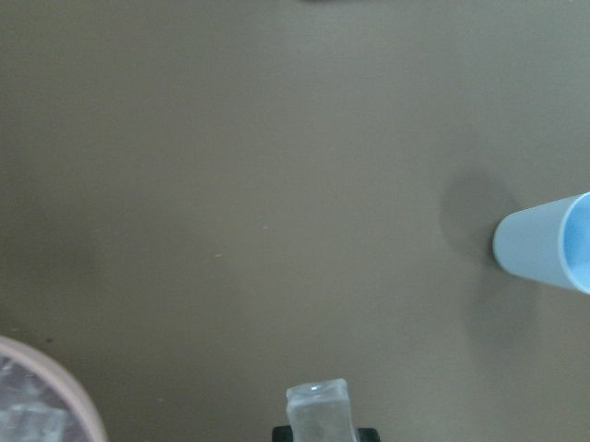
Operator: I want to know how far the point at column 443, row 112 is from the camera. [inches] Just the number.
Robot: 14.9
Operator: What is the direct line distance between the point at column 510, row 143 and the point at column 473, row 203? [inches] Just the number.
Robot: 2.8
Operator: For the log: distance between the point at column 382, row 412 and the point at column 56, row 274? [inches] Just the number.
Robot: 10.6
